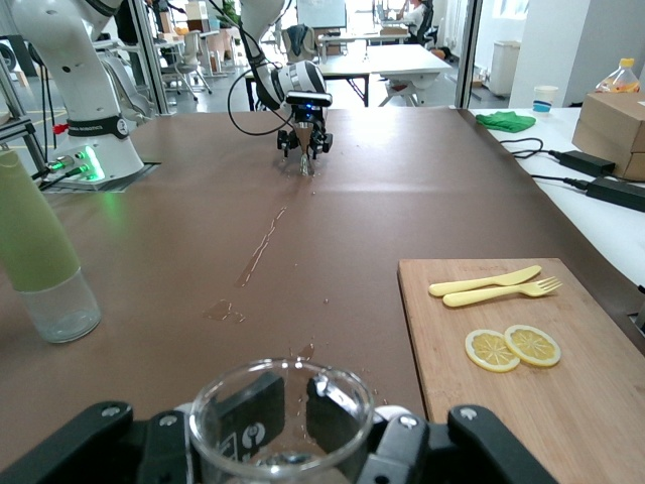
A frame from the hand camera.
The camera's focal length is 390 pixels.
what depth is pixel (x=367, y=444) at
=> Pixel (x=367, y=444) sits 10.6 cm from the camera.
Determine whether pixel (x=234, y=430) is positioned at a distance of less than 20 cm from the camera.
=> yes
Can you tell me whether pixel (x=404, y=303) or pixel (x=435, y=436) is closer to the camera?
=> Pixel (x=404, y=303) and pixel (x=435, y=436) differ in depth, and the closer of them is pixel (x=435, y=436).
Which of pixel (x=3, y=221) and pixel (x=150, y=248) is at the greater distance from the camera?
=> Of pixel (x=3, y=221) and pixel (x=150, y=248), the one sitting further away is pixel (x=150, y=248).
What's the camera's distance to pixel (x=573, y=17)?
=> In camera coordinates, pixel (x=573, y=17) has a depth of 235.6 cm.
